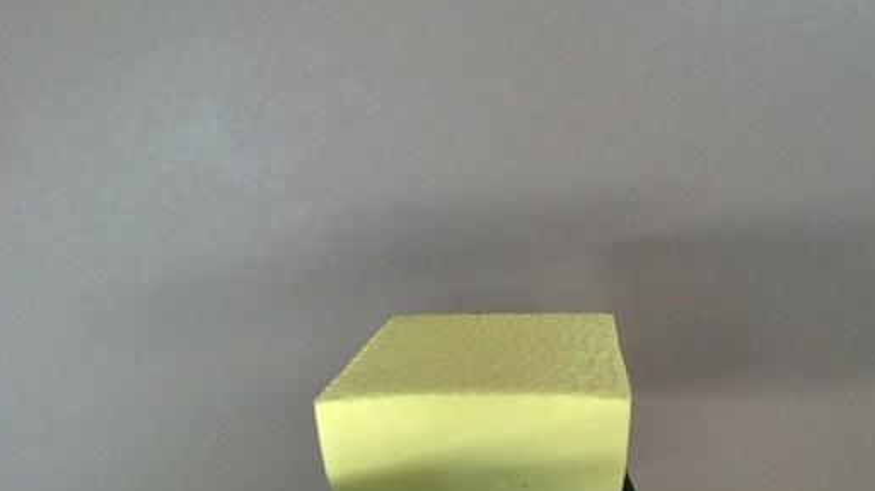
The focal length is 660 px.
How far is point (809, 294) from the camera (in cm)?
25.1
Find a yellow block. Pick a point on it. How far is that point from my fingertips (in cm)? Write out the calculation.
Where the fingertips would meet: pixel (490, 485), depth: about 16.4 cm
Yellow block: pixel (475, 430), depth: about 11.7 cm
Forward = object depth - fingertip depth = 11.7 - 16.4 = -4.7 cm
Right of the fingertips: about 0.0 cm
Down from the fingertips: about -2.7 cm
Straight-line distance = sqrt(forward^2 + right^2 + down^2) = sqrt((-4.7)^2 + 0.0^2 + (-2.7)^2) = 5.4 cm
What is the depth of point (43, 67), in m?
0.286
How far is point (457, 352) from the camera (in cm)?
14.0
